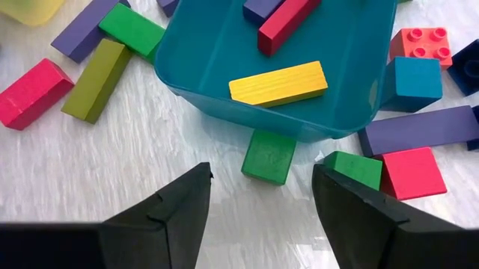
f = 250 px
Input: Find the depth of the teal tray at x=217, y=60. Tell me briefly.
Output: About 0.213 m.
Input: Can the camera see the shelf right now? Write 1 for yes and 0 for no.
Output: 0
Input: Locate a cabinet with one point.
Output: I can't tell, because I don't see any cabinet.
